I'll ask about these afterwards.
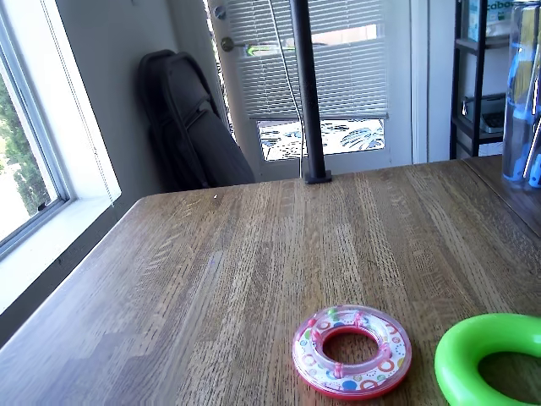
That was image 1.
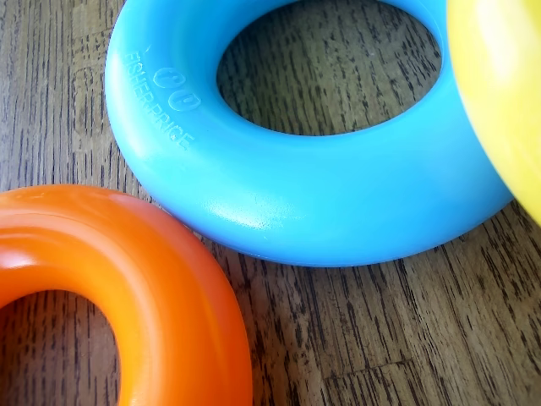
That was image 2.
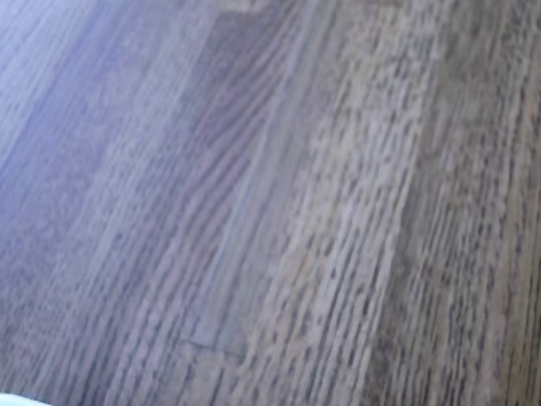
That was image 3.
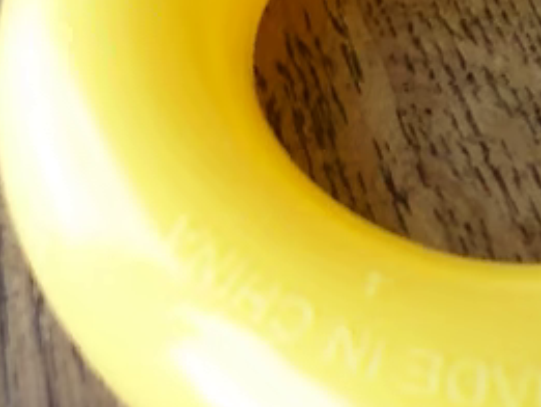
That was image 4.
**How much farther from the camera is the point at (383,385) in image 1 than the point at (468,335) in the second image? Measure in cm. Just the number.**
23.1

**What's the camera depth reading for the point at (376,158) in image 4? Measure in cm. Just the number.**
11.8

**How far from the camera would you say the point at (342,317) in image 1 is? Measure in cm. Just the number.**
39.3

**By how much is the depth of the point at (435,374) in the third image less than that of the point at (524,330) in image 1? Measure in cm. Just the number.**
10.5

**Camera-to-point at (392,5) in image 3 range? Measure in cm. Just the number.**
30.3

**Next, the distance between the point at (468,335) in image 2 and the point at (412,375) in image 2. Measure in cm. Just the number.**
1.5

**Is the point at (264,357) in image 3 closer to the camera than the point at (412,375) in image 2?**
No

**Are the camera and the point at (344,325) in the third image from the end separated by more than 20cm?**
No

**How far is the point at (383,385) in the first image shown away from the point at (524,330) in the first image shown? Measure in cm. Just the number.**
11.2

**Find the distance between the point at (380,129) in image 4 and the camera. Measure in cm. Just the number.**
12.0

